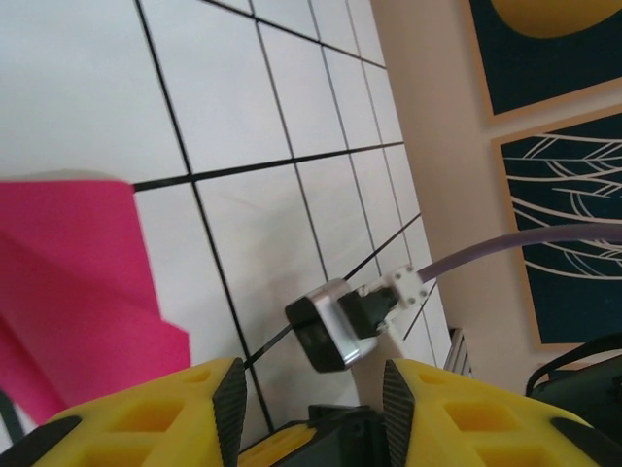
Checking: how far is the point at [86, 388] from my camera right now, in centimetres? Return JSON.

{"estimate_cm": 13.3}

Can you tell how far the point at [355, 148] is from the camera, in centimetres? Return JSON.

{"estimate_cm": 37.5}

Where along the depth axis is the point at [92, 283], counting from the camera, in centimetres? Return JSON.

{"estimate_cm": 14.1}

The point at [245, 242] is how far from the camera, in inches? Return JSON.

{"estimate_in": 8.6}

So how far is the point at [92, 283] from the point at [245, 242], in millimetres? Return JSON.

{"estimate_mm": 89}

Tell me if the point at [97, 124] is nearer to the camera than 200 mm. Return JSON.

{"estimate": true}

